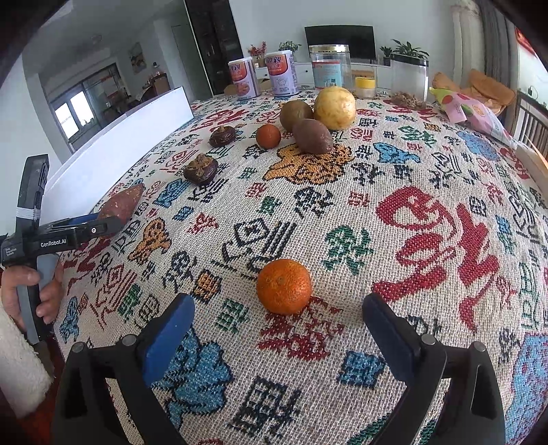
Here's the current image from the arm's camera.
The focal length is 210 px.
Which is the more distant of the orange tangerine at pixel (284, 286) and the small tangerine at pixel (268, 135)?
It would be the small tangerine.
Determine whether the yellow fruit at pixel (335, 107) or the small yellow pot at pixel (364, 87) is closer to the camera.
The yellow fruit is in front.
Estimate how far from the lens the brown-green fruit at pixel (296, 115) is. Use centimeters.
24.5 centimeters or so.
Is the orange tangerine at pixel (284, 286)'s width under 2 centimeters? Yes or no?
no
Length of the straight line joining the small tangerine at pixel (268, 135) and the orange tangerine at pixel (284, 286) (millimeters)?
approx 194 millimeters
